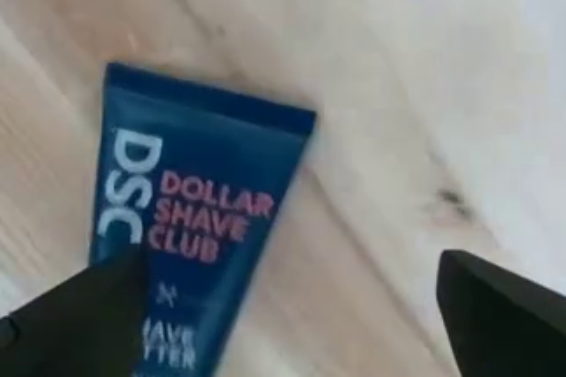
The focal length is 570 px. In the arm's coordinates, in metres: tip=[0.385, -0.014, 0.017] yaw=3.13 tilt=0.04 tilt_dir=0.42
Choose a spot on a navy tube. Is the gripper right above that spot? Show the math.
Navy tube: pixel (176, 263)
Spot straight below the gripper: (290, 210)
Offset right in the picture: about -0.026 m
Offset up in the picture: about -0.006 m
Picture right, in the arm's axes = (cos(yaw), sin(yaw)) = (cos(3.13), sin(3.13)) = (-1.000, 0.012)
Picture up, in the arm's axes = (-sin(yaw), cos(yaw)) = (-0.012, -1.000)
Move = offset right * picture right + offset up * picture up = -0.026 * (-1.000, 0.012) + (-0.006) * (-0.012, -1.000) = (0.026, 0.006) m
Target = tip + move = (0.385, -0.014) + (0.026, 0.006) = (0.411, -0.008) m
Length of the move = sqrt(0.026^2 + 0.006^2) = 0.027 m
Lined up (within 0.02 m)? 0.027 >= 0.02, so no
